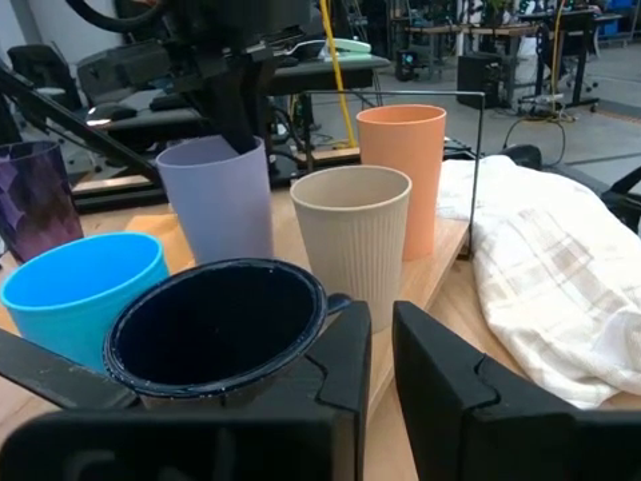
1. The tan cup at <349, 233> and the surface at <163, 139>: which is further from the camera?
the surface at <163, 139>
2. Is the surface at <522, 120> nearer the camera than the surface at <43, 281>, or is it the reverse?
the surface at <43, 281>
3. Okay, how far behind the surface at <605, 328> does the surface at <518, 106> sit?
3.665 m
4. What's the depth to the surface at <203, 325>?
0.259 m
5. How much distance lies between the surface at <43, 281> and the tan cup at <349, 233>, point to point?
0.186 m
